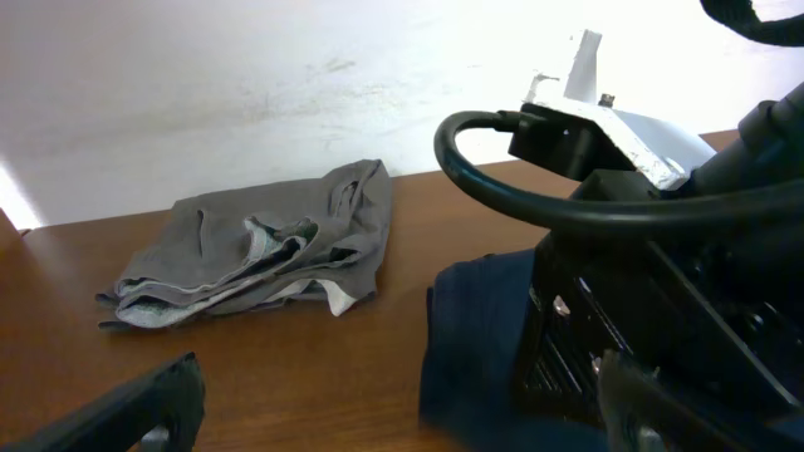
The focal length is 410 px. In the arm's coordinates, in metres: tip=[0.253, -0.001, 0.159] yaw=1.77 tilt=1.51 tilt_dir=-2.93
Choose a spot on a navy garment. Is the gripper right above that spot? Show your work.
Navy garment: at (479, 305)
Going straight down, the gripper lands: below the picture
Gap right in the picture ≈ 0.043 m
Gap up in the picture ≈ 0.182 m
Picture right, in the arm's axes = (cos(yaw), sin(yaw)) = (cos(1.77), sin(1.77)) = (-0.198, 0.980)
Picture up, in the arm's axes = (-sin(yaw), cos(yaw)) = (-0.980, -0.198)
Move = gap right × picture right + gap up × picture up = 0.043 × (-0.198, 0.980) + 0.182 × (-0.980, -0.198) = (-0.187, 0.006) m
New position = tip + move = (0.253, -0.001) + (-0.187, 0.006) = (0.066, 0.005) m
Distance to move = √((-0.187)² + 0.006²) = 0.187 m
Lined up (within 0.02 m)? 0.187 ≥ 0.02, so no
